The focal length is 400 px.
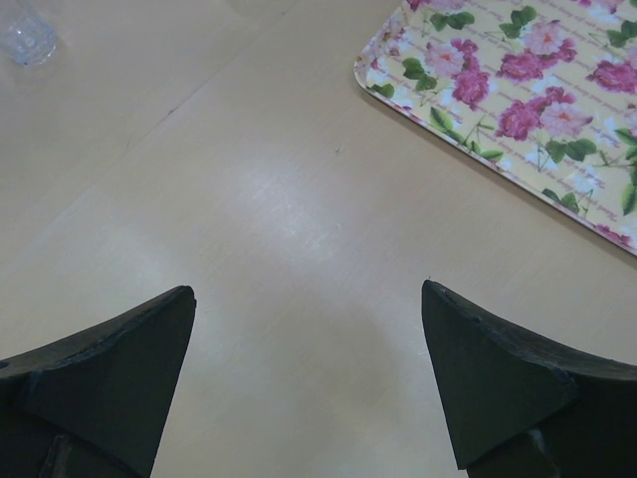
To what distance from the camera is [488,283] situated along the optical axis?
29.1 cm

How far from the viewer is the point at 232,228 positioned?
322 millimetres

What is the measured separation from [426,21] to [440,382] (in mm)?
328

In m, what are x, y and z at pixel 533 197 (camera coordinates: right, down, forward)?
(0.165, -0.034, 0.301)

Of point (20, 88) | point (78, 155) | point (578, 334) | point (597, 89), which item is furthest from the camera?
point (20, 88)

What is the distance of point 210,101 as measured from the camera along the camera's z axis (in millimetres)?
352

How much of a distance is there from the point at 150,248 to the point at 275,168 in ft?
0.40

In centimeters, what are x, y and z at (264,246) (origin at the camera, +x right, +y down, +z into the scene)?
(-4.5, 0.4, 31.6)

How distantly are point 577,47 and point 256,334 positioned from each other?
0.35 meters

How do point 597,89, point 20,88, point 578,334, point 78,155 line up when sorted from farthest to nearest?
point 20,88 → point 78,155 → point 597,89 → point 578,334

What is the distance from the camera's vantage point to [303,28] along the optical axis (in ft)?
1.18

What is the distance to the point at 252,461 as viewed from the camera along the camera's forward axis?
27.9 centimetres

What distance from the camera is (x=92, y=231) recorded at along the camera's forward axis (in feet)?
1.10

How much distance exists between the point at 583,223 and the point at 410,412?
188 mm

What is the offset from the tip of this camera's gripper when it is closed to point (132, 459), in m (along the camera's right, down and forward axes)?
(-0.043, 0.037, -0.049)

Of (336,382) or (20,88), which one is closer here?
(336,382)

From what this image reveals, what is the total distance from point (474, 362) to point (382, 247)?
0.21 metres

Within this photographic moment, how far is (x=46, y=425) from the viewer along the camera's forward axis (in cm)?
6.9

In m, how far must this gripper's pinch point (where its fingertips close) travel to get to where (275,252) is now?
0.17

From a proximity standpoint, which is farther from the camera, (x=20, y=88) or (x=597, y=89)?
(x=20, y=88)

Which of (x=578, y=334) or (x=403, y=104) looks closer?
(x=578, y=334)

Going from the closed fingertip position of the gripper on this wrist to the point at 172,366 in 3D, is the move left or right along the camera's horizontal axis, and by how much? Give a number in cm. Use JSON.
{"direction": "left", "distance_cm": 4.3}

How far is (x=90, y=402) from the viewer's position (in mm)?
82

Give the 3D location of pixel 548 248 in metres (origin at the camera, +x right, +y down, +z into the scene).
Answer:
(0.171, 0.005, 0.292)

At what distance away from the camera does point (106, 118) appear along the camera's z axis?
1.181ft

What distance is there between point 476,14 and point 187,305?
34.9 cm

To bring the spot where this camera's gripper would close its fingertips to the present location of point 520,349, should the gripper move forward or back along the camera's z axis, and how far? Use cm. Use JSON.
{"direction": "back", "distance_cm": 6.6}
